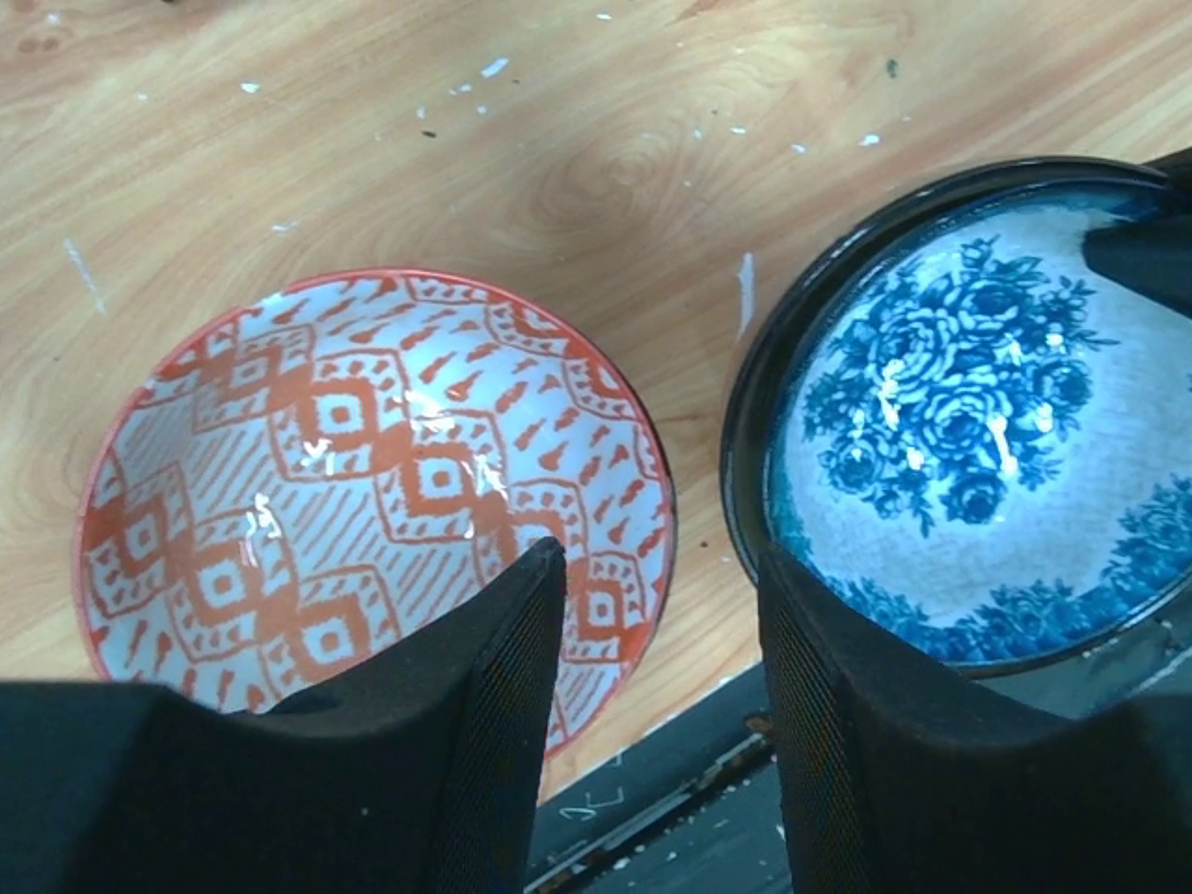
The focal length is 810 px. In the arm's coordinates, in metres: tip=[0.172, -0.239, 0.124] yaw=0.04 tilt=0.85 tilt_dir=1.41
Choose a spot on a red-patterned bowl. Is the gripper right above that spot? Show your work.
Red-patterned bowl: at (388, 427)
Going straight down, the gripper lands at: (617, 523)
Offset right in the image ≈ -0.055 m
Offset up in the image ≈ 0.022 m
Image right, in the arm's axes = (cos(yaw), sin(yaw)) = (cos(0.04), sin(0.04)) = (0.999, 0.040)
Image up, in the arm's axes = (-sin(yaw), cos(yaw)) = (-0.040, 0.999)
Move = offset right * image right + offset up * image up = -0.055 * (0.999, 0.040) + 0.022 * (-0.040, 0.999) = (-0.056, 0.020) m
Target = tip + move = (0.172, -0.239) + (-0.056, 0.020) = (0.116, -0.219) m
Length of the move = sqrt((-0.056)^2 + 0.020^2) = 0.059 m
Lined up (within 0.02 m)? 0.059 >= 0.02, so no
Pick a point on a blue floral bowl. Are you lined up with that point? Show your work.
Blue floral bowl: at (1023, 436)
Going straight down, the gripper lands at: (617, 523)
Offset right in the image ≈ 0.110 m
Offset up in the image ≈ 0.023 m
Image right, in the arm's axes = (cos(yaw), sin(yaw)) = (cos(0.04), sin(0.04)) = (0.999, 0.040)
Image up, in the arm's axes = (-sin(yaw), cos(yaw)) = (-0.040, 0.999)
Move = offset right * image right + offset up * image up = 0.110 * (0.999, 0.040) + 0.023 * (-0.040, 0.999) = (0.109, 0.027) m
Target = tip + move = (0.172, -0.239) + (0.109, 0.027) = (0.281, -0.212) m
Length of the move = sqrt(0.109^2 + 0.027^2) = 0.112 m
Lined up (within 0.02 m)? 0.112 >= 0.02, so no
